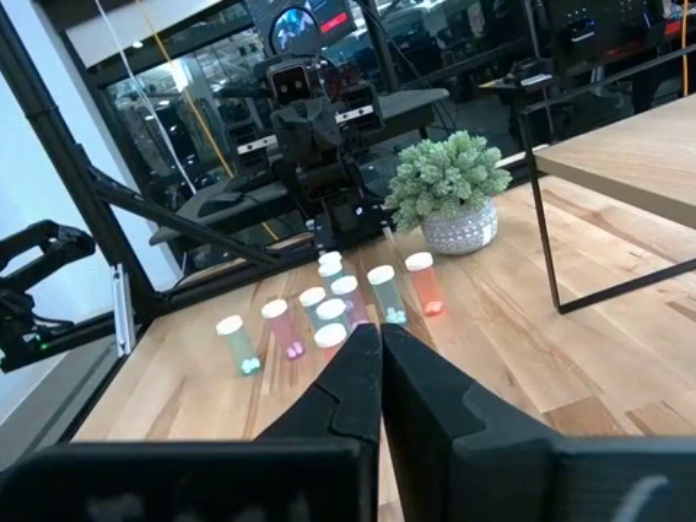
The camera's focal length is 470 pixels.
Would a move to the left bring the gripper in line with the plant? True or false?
false
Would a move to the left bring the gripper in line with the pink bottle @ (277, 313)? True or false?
true
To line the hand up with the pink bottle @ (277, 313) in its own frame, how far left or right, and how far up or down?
left by 7.5 centimeters, then down by 16.3 centimeters
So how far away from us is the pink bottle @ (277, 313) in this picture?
48.0 centimeters
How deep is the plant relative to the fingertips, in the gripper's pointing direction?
43.0 centimeters
